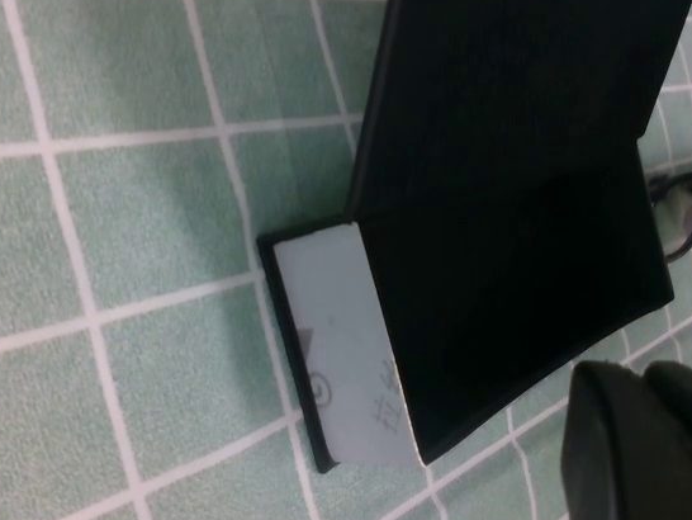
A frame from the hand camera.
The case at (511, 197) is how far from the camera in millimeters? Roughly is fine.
232 mm

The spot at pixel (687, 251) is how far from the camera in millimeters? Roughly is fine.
387 mm

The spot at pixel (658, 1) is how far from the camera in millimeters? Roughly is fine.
248 mm

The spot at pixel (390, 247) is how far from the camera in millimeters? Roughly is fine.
190 mm

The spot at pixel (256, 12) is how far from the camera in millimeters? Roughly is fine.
219 mm

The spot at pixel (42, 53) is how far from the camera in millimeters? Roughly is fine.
174 mm

